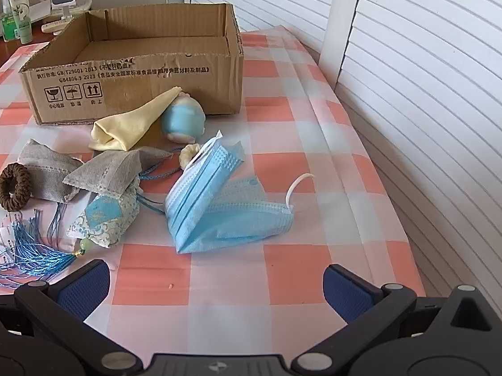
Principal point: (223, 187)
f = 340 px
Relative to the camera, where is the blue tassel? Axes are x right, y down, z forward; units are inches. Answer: (-5.7, 2.0, 9.4)
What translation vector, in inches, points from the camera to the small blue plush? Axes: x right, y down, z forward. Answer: (-1.5, -2.8, 12.7)
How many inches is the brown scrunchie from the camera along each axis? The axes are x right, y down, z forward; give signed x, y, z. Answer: (-7.9, -0.2, 11.0)
